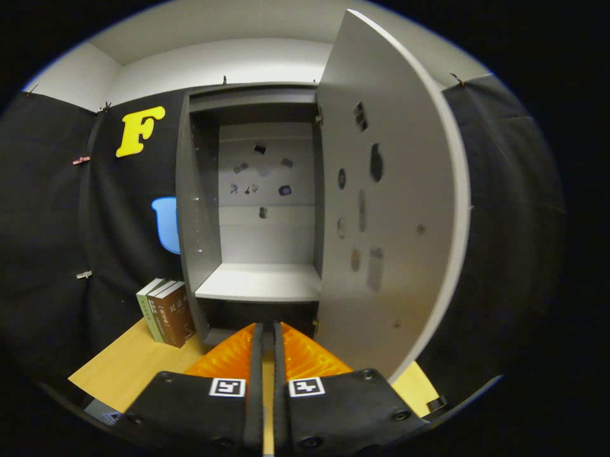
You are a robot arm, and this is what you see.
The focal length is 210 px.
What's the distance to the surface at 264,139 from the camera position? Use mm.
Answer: 686 millimetres.
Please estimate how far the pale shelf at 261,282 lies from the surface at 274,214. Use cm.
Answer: 29.2 centimetres.
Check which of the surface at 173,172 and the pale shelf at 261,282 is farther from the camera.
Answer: The surface at 173,172.
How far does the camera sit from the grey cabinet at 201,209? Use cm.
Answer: 53.7 centimetres.
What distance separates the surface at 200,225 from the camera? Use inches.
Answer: 21.0 inches.
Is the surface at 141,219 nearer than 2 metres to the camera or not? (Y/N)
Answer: Y.
